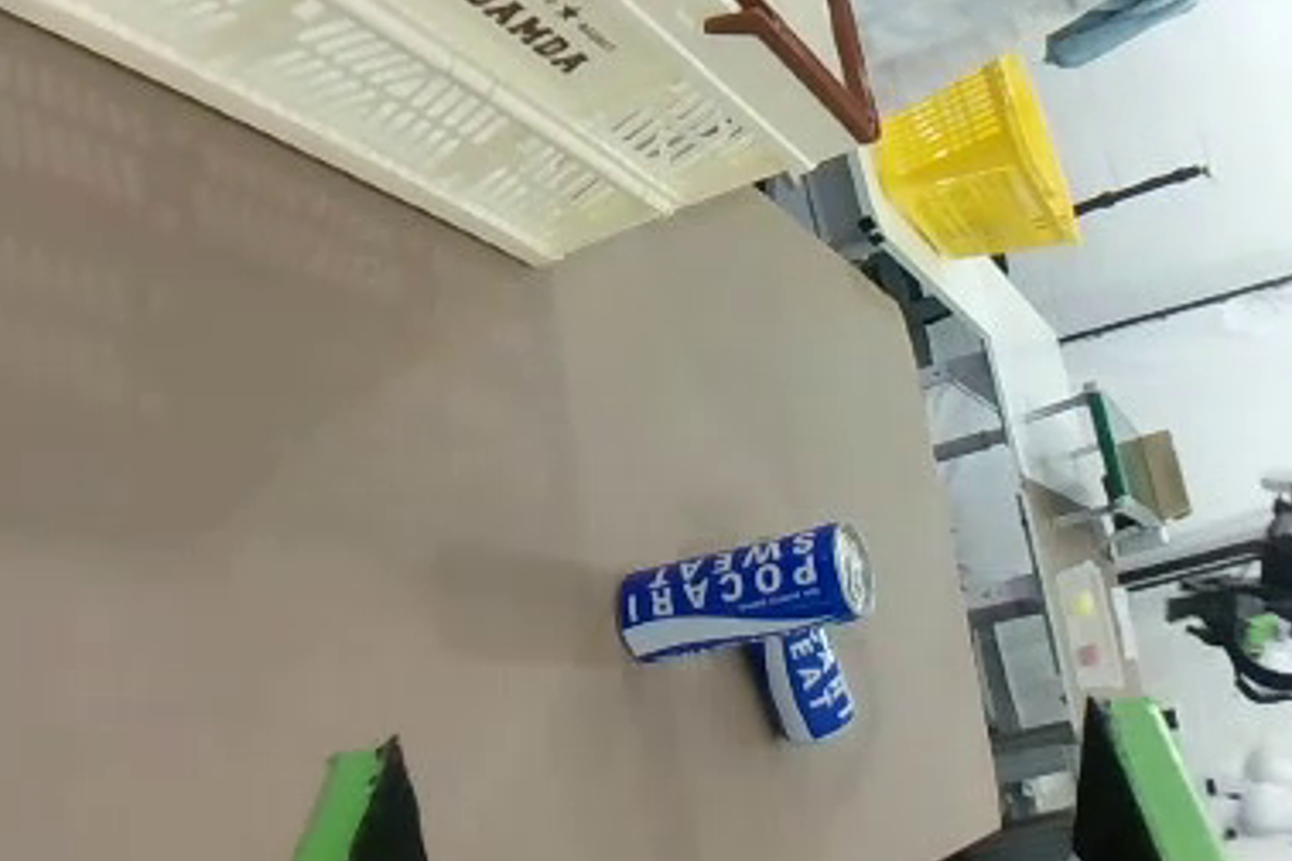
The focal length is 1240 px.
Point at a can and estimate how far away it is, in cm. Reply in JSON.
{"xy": [794, 582], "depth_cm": 61.7}
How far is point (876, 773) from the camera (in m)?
0.95
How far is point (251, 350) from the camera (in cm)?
47.0
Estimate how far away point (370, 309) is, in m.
0.55
